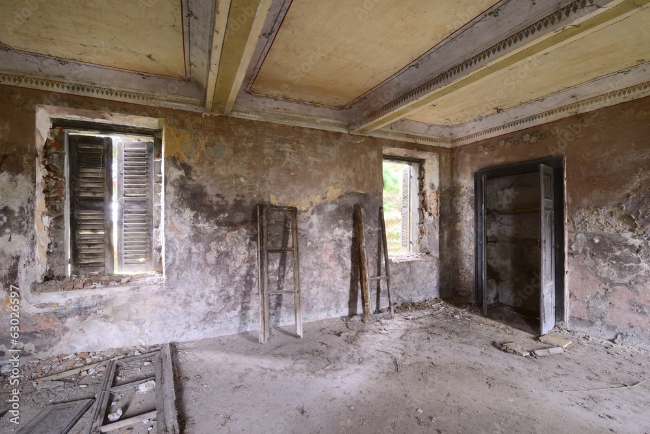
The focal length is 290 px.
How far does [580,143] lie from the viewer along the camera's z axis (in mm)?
3295

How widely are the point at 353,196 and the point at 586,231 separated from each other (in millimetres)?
2701

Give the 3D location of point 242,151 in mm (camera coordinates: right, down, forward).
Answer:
(-951, -753, 3320)

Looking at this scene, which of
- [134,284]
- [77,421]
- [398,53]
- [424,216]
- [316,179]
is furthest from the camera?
[424,216]

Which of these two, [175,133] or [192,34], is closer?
[192,34]

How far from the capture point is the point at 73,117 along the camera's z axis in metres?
2.87

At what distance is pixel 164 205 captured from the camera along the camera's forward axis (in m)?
3.01

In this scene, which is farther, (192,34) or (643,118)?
(643,118)

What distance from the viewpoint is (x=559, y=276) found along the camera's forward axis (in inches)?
137

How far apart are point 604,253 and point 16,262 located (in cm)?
579

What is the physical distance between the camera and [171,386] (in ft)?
7.28

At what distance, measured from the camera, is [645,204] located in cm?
288

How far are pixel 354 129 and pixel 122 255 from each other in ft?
11.7

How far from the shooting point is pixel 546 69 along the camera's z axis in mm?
2791

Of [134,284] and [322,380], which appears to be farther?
[134,284]

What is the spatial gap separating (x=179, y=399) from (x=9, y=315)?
69.1 inches

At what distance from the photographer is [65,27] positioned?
214 centimetres

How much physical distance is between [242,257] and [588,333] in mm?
4018

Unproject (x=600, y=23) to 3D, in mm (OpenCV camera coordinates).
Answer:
(1704, -1199, 1791)

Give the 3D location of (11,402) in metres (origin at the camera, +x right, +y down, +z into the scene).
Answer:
(-2.31, 1.36, 2.13)

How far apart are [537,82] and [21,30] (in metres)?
4.60

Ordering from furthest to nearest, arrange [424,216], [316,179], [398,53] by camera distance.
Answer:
[424,216], [316,179], [398,53]

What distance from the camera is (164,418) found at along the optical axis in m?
1.92
